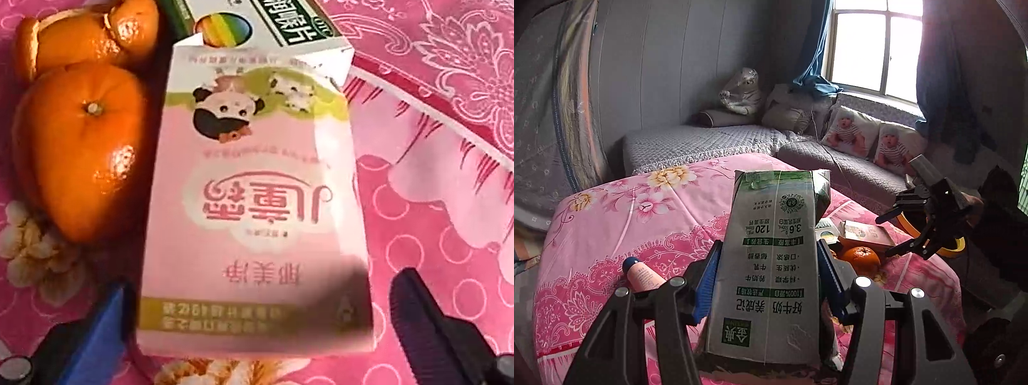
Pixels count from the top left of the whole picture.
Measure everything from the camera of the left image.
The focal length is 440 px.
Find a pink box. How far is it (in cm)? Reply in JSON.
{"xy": [256, 212], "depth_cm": 12.0}
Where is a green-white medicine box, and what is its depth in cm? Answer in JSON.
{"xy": [256, 5], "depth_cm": 18.1}
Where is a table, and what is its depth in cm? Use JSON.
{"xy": [476, 41], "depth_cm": 21.5}
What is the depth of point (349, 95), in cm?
18.7
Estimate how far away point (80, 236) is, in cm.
12.9
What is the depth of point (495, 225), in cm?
15.6
